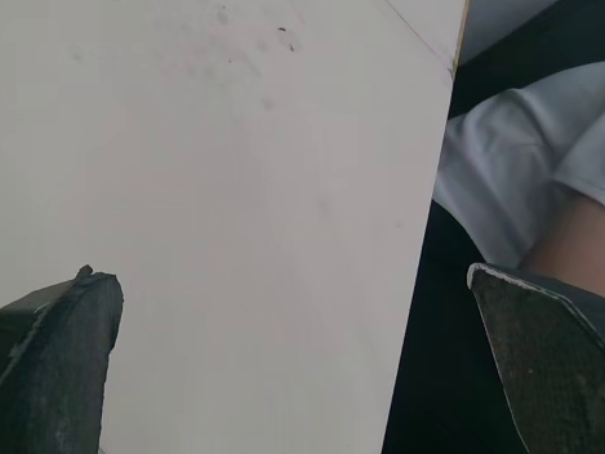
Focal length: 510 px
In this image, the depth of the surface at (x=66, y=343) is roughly 0.071 m.
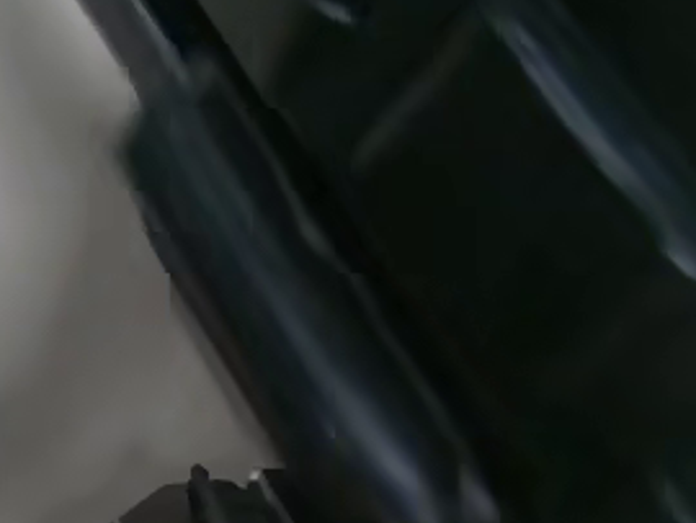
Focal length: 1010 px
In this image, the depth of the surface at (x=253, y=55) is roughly 0.068 m.
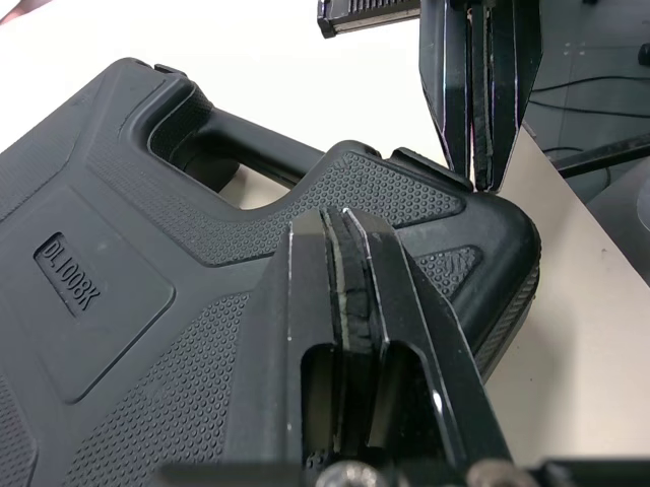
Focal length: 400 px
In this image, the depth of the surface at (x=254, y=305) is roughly 0.065 m.
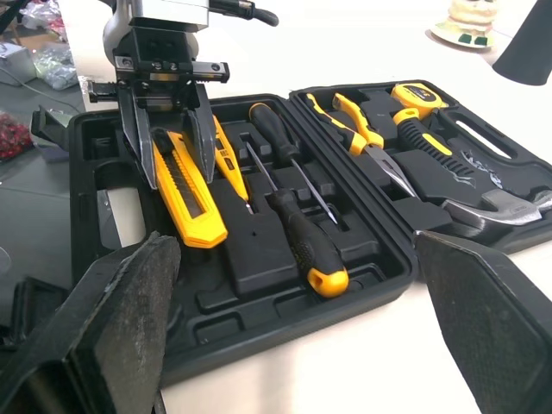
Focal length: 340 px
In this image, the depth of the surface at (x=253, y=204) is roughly 0.242 m.
